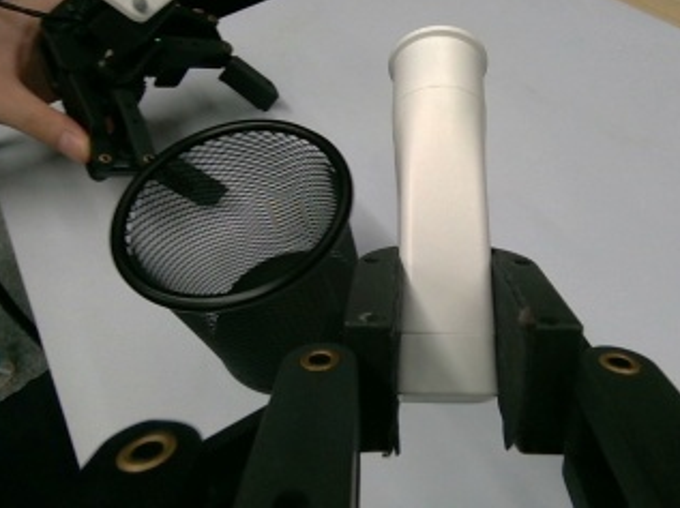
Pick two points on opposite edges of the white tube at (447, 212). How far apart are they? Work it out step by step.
Actual size ≈ 2.0 cm
Opposite edges: (399, 214), (487, 212)
Size in pixels = √((487 − 399)² + (214 − 212)²) = 88 px
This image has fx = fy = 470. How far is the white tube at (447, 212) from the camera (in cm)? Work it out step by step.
Distance from the camera = focal length × actual size / size in pixels = 470 × 2.0 / 88 = 10.7 cm
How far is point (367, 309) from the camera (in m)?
0.08
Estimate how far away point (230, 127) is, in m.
0.20
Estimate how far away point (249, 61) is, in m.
0.39
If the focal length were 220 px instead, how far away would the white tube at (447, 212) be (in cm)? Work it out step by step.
Distance from the camera = focal length × actual size / size in pixels = 220 × 2.0 / 88 = 5.0 cm
